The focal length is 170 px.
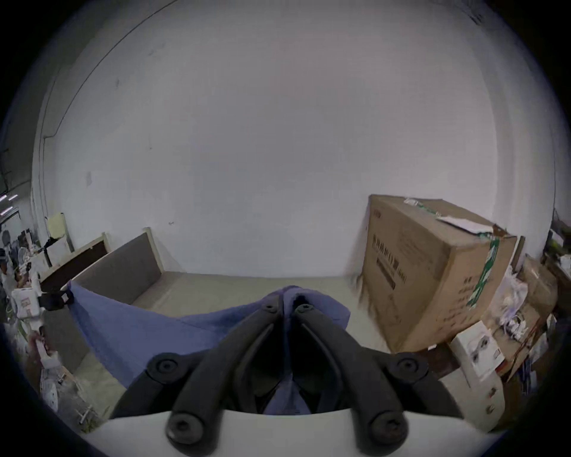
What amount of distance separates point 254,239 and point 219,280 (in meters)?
0.38

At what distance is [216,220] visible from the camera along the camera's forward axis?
96.3cm

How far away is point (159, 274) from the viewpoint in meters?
1.07

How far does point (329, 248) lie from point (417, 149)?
2.598 ft

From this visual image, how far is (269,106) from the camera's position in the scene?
2.326 ft

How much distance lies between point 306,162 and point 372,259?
625 millimetres

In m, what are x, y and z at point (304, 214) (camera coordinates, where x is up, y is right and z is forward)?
(0.078, 0.100, 0.901)

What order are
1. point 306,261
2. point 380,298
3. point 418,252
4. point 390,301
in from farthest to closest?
point 306,261 > point 380,298 > point 390,301 > point 418,252

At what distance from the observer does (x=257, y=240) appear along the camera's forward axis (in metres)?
0.98

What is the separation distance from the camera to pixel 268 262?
1.03m

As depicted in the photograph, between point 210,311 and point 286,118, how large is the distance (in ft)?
3.50

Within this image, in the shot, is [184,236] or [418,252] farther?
[184,236]

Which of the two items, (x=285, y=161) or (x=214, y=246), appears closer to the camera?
(x=285, y=161)

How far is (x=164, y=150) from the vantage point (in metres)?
0.83

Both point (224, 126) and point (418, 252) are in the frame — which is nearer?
point (418, 252)

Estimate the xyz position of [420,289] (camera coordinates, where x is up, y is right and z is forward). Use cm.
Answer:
(-18.7, 41.9, 39.0)

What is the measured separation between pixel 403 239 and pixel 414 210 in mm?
153

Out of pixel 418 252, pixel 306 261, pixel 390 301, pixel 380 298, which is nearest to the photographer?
pixel 418 252

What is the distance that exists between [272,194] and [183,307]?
81.9cm

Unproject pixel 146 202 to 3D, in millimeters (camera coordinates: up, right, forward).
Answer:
(198, -1028, 967)

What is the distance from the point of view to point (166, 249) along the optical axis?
1.09 meters

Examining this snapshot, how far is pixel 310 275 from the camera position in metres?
1.03

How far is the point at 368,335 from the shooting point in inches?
22.68
